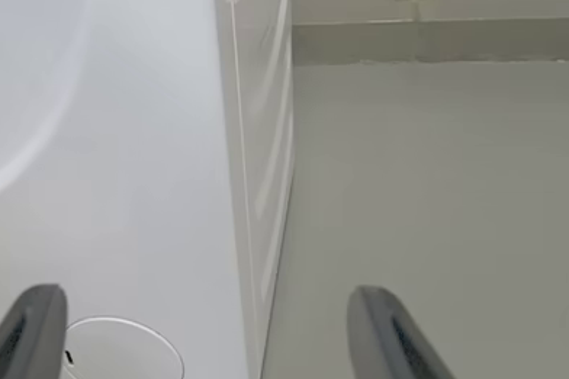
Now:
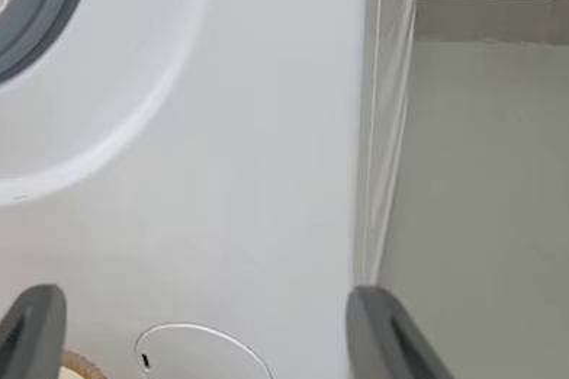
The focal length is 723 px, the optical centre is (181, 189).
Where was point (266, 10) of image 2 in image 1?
[138, 38]
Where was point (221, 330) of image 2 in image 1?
[130, 321]
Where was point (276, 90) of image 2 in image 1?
[153, 104]
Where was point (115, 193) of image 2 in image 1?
[27, 204]
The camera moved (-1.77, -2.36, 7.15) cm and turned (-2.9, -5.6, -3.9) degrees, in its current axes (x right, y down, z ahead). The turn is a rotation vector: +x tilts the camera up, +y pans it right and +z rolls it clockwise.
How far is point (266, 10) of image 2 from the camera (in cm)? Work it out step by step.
In image 1: (138, 38)
Lens distortion: small
Without the rotation = (138, 38) rotated by (2.9, 5.6, 3.9) degrees = (220, -1)
Disparity in x = 220 - 266 = -46 px
Pixels from centre = 220 - 181 = 39 px
Depth = (focal length × move right - pixels from centre × move ahead) / disparity = (723 × (-1.77) - 39 × 7.15) / (-46) = (-1279.71 - 278.85) / (-46) = -1558.56 / (-46) = 33.9 cm
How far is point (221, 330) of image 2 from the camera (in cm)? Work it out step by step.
In image 1: (130, 321)
Lens distortion: small
Without the rotation = (130, 321) rotated by (2.9, 5.6, 3.9) degrees = (193, 282)
Disparity in y = 282 - 330 = -48 px
Pixels from centre = 282 - 189 = 93 px
Depth = (focal length × move down - pixels from centre × move ahead) / disparity = (723 × (-2.36) - 93 × 7.15) / (-48) = (-1706.28 - 664.95) / (-48) = -2371.23 / (-48) = 49.4 cm
